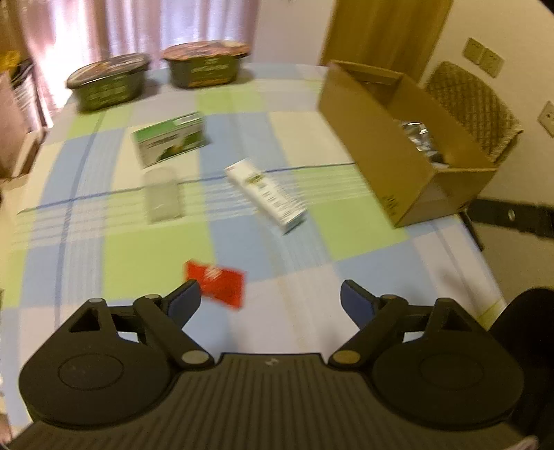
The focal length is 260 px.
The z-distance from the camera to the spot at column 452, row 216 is 0.419 m.
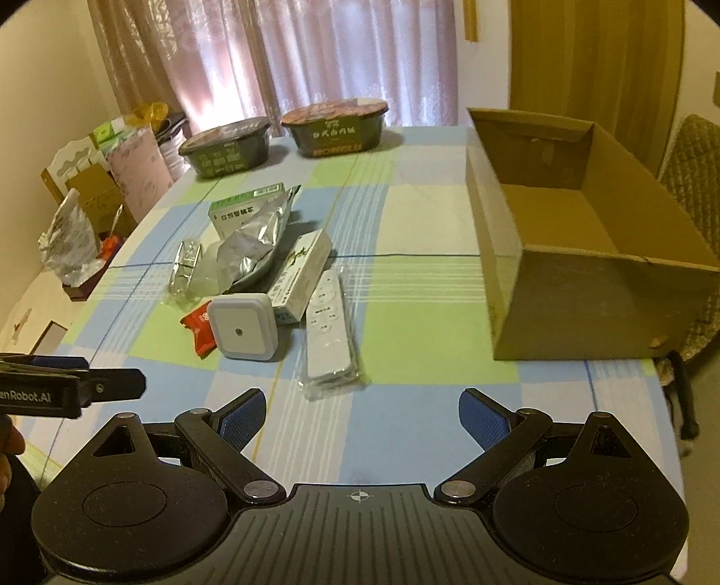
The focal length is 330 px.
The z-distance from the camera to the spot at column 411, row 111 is 1.396 m.
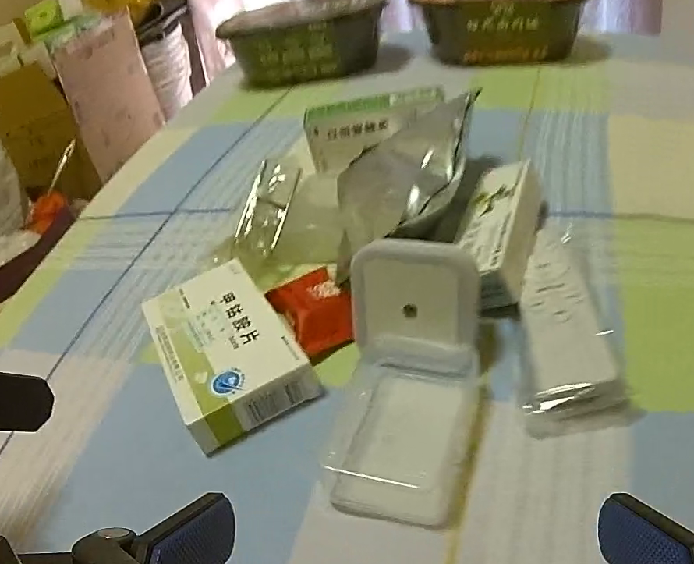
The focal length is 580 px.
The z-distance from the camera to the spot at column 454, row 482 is 0.250 m.
